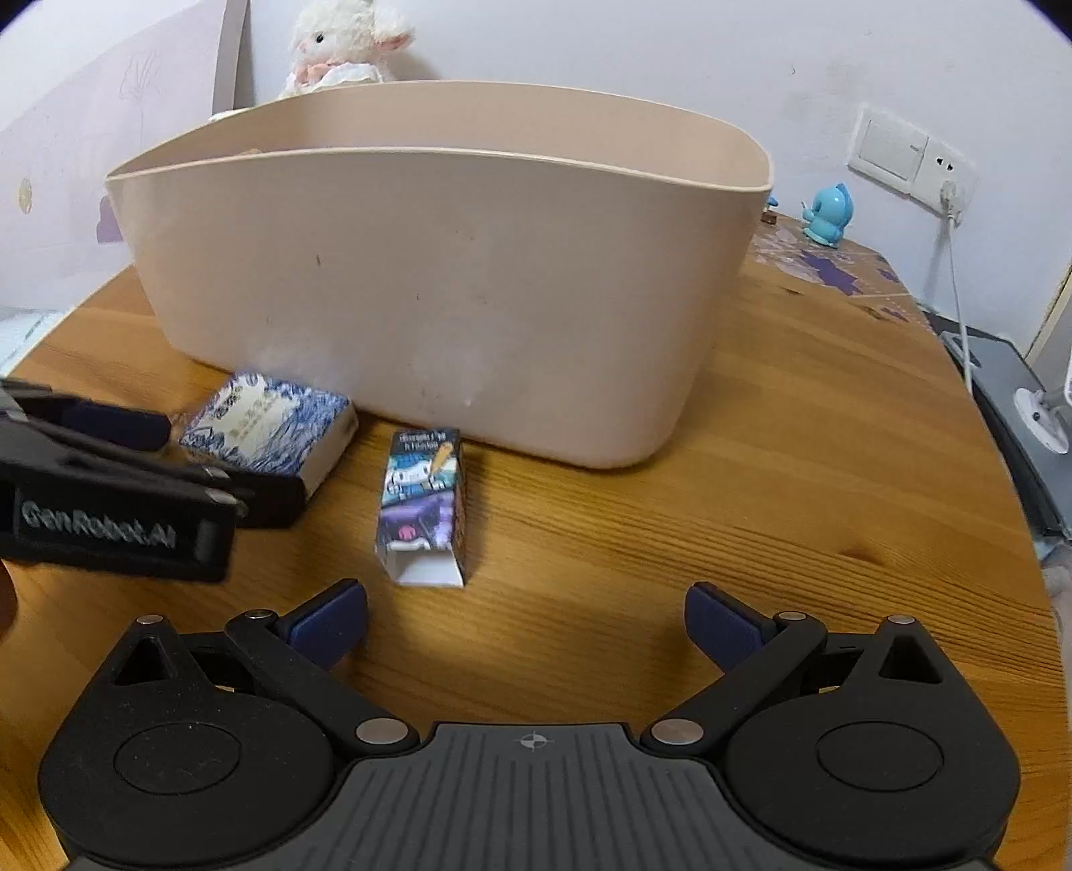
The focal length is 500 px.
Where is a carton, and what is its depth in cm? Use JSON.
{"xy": [423, 505], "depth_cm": 15.1}
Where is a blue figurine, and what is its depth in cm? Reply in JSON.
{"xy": [827, 218], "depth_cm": 40.1}
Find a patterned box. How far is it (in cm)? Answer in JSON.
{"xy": [267, 429], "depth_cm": 16.9}
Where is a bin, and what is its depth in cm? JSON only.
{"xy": [436, 282], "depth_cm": 13.2}
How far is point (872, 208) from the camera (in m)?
0.429
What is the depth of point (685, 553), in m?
0.174
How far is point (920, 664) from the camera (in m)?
0.067
